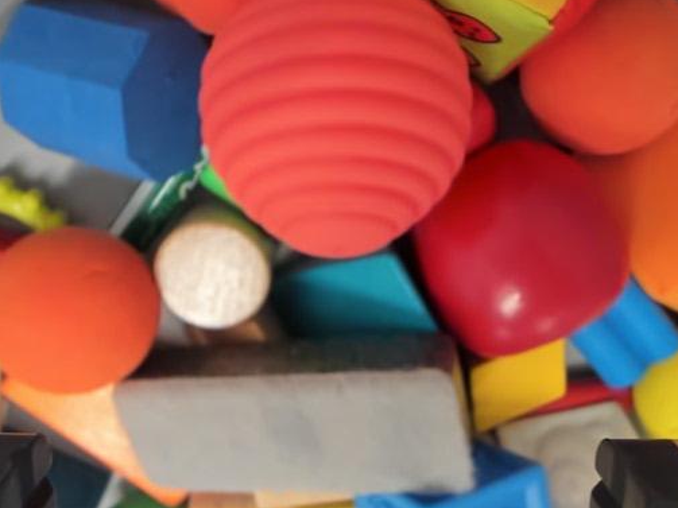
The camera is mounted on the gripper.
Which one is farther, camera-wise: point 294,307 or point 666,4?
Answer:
point 294,307
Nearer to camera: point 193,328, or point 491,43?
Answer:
point 491,43
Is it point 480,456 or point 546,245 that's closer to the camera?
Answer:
point 546,245
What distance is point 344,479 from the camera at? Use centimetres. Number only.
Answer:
24.3
